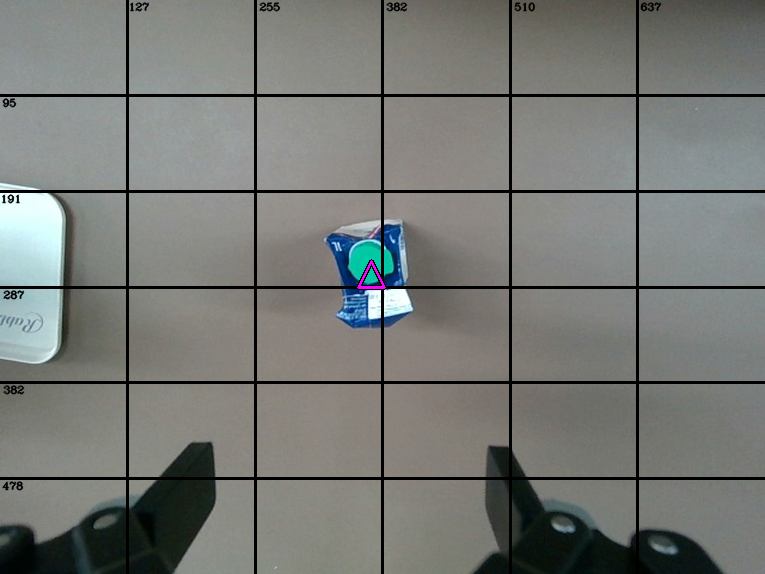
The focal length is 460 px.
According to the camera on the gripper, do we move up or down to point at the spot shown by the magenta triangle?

up

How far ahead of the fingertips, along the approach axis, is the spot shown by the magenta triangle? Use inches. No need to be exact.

8 inches

